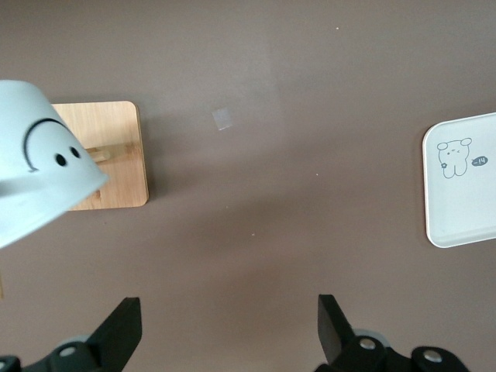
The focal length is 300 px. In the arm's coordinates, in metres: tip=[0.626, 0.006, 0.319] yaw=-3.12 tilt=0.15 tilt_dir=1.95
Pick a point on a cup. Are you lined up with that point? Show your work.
Cup: at (39, 171)
Going straight down, the gripper lands at: (232, 181)
Error right in the image ≈ -0.131 m
Error up in the image ≈ 0.066 m
Image right, in the arm's axes = (cos(yaw), sin(yaw)) = (cos(-3.12), sin(-3.12)) = (-1.000, -0.022)
Image up, in the arm's axes = (-sin(yaw), cos(yaw)) = (0.022, -1.000)
Move = error right · image right + error up · image up = -0.131 · (-1.000, -0.022) + 0.066 · (0.022, -1.000) = (0.132, -0.063) m
Target = tip + move = (0.626, 0.006) + (0.132, -0.063) = (0.758, -0.057) m
Length of the move = √(0.132² + (-0.063)²) = 0.146 m
Lined up (within 0.02 m)? 0.146 ≥ 0.02, so no
